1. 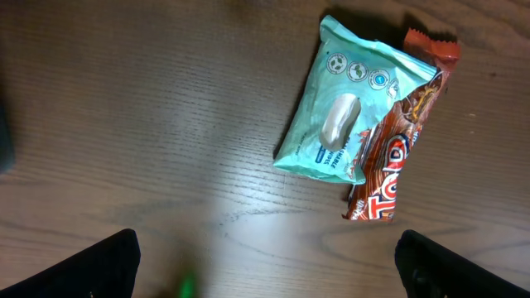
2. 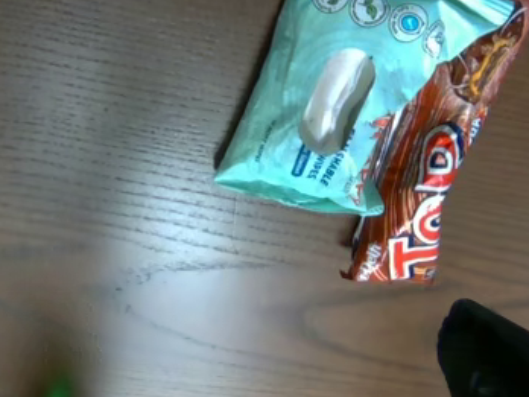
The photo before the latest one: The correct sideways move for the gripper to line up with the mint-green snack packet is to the right.
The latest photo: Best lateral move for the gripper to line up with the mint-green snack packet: right.
